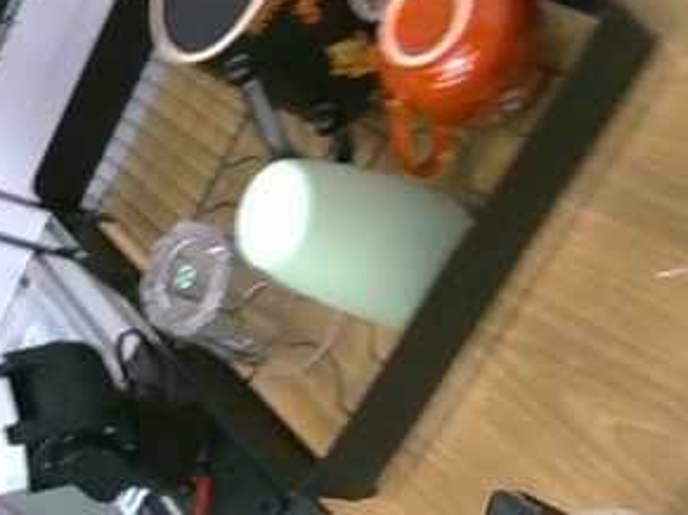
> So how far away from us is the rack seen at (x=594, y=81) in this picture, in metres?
The rack seen at (x=594, y=81) sits 0.459 metres from the camera.
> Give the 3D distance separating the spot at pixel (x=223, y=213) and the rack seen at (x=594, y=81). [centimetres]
The rack seen at (x=594, y=81) lies at a distance from the spot at pixel (x=223, y=213) of about 30.3 centimetres.
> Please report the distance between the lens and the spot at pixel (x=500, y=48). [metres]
From the viewpoint of this photo, the spot at pixel (x=500, y=48) is 0.469 metres away.
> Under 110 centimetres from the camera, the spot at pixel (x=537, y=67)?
yes
